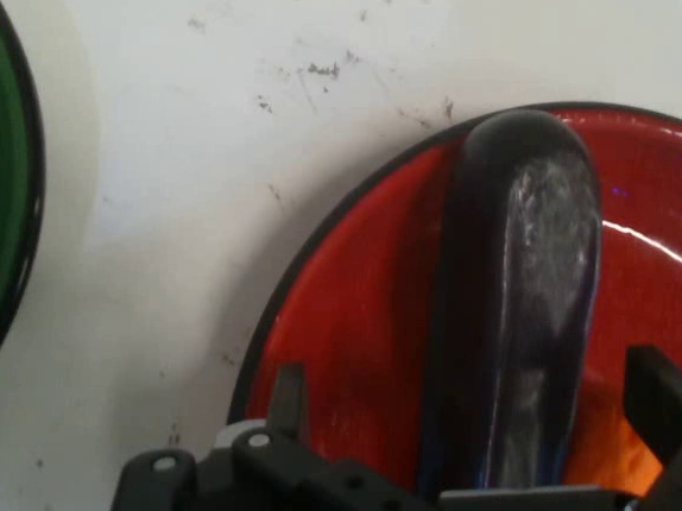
- How far are the point at column 138, row 306 and the point at column 490, row 178 from each other? In centimeters, please.
- 11.9 centimetres
- In this image, which is closer: the point at column 93, row 220 or the eggplant at column 521, row 289? Don't guess: give 'skip' if it isn't shown.
- the eggplant at column 521, row 289
